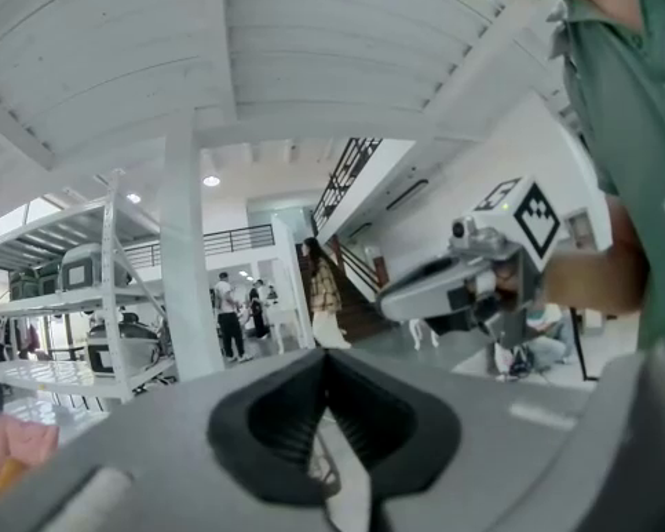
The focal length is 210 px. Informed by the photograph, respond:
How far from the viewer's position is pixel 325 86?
4.808 feet

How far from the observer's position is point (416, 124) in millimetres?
1947

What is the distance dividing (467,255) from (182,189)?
1.62 meters

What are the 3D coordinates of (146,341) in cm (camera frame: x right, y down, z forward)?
(-102.3, 44.6, 88.3)

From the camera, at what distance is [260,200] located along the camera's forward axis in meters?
7.85

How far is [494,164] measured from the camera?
2528 millimetres

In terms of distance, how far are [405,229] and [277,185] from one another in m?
5.64

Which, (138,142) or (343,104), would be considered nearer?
(138,142)

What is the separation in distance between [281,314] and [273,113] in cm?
315.1

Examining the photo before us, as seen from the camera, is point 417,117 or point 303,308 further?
point 303,308

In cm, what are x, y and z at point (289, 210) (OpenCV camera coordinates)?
(-175.3, -230.7, 822.7)

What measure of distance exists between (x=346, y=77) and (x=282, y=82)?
56.3 centimetres

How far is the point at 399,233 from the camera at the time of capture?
5004mm

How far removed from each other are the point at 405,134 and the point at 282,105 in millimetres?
1405

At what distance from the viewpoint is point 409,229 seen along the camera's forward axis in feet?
15.36

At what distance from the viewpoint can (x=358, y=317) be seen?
13.652 ft

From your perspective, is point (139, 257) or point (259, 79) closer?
point (259, 79)

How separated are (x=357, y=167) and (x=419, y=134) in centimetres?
243.6

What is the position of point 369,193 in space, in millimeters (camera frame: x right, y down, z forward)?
(736, -1396, 3858)

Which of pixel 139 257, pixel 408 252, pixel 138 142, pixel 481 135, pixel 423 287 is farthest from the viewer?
pixel 139 257

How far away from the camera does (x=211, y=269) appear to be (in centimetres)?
669.9

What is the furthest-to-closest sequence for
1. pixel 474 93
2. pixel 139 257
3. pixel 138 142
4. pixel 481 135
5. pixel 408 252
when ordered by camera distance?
pixel 139 257, pixel 408 252, pixel 481 135, pixel 474 93, pixel 138 142

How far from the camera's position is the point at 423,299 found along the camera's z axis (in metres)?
0.18
